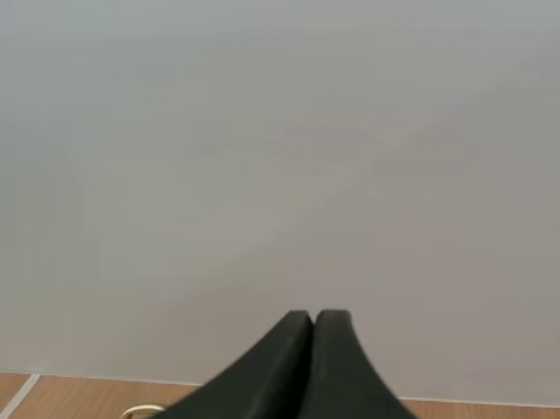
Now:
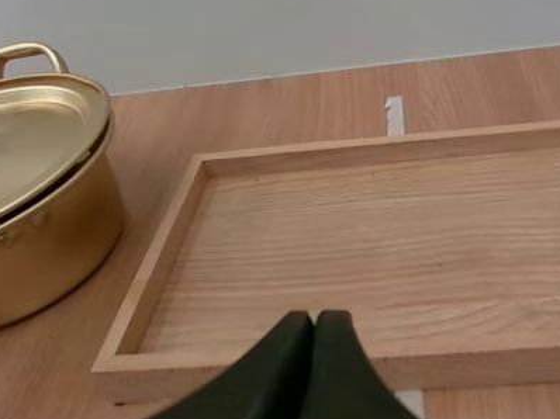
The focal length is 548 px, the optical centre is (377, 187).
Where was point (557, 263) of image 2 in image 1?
out of view
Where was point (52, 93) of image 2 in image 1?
out of view
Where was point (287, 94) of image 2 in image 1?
out of view
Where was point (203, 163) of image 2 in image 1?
out of view
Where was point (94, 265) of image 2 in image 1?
out of view
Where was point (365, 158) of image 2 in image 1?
out of view
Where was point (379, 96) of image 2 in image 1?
out of view
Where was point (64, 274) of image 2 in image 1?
out of view
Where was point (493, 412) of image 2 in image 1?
out of view
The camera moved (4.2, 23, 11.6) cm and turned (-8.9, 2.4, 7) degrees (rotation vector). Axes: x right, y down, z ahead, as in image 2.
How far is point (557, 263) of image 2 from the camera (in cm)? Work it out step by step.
In image 1: out of view, so can't triangulate
Depth ~ 26.3 cm
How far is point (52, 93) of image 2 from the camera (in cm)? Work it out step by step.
In image 1: out of view, so can't triangulate
Depth ~ 33.7 cm
